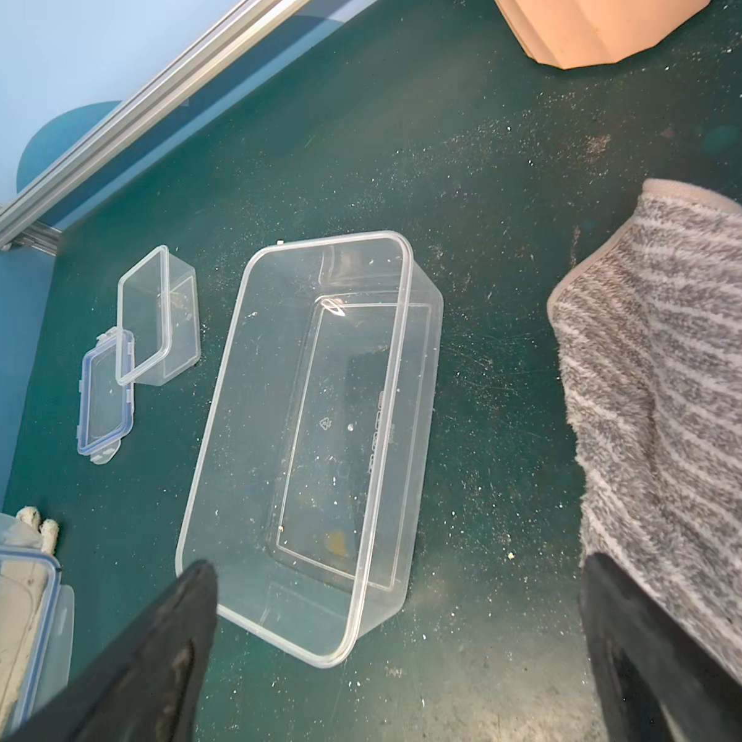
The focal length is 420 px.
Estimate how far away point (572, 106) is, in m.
0.316
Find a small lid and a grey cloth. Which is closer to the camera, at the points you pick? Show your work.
Small lid: at (105, 397), depth ~ 52.9 cm
Grey cloth: at (739, 508), depth ~ 16.9 cm
Comparison: 16.9 < 52.9
Closer: grey cloth
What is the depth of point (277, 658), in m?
0.314
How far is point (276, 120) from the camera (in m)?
0.504
